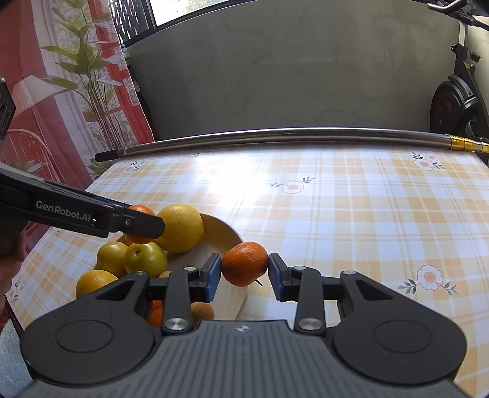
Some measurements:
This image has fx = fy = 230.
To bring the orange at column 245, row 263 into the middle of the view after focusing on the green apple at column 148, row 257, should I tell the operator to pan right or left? right
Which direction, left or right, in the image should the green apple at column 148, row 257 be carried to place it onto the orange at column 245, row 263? right
